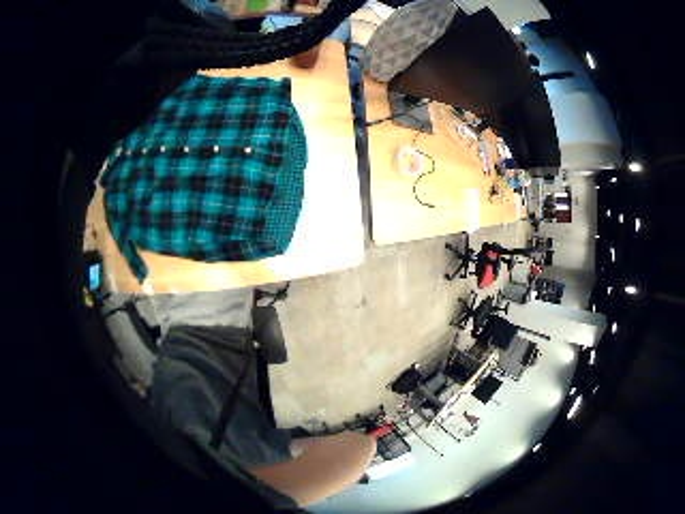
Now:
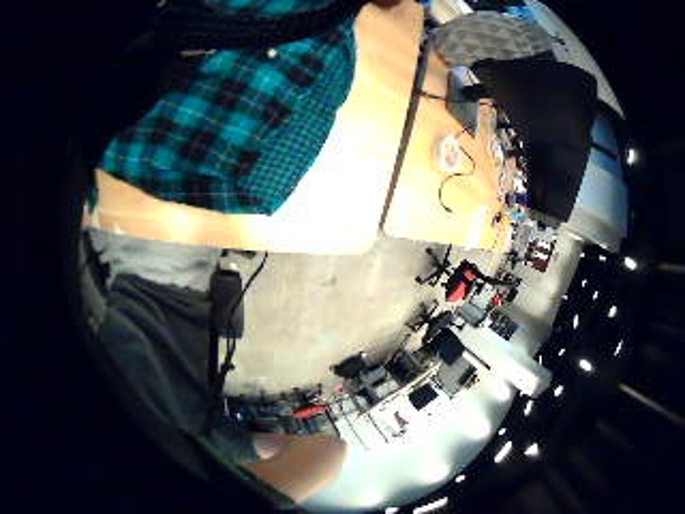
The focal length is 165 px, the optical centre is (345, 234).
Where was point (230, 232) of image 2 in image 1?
[259, 273]
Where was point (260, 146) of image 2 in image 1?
[264, 214]
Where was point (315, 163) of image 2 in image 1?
[301, 213]
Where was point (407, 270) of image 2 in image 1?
[433, 271]
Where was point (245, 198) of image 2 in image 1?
[264, 248]
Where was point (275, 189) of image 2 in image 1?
[281, 237]
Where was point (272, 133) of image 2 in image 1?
[269, 203]
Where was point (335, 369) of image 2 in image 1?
[392, 386]
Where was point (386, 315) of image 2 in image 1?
[427, 321]
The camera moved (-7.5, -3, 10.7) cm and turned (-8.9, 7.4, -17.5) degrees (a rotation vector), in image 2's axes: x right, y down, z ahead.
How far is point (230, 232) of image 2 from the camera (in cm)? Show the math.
Match in image 1: (259, 273)
Lens distortion: too large to triangulate
Depth by eye ≈ 22.6 cm
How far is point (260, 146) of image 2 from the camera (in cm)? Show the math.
Match in image 1: (264, 214)
Lens distortion: too large to triangulate
Depth by eye ≈ 20.6 cm
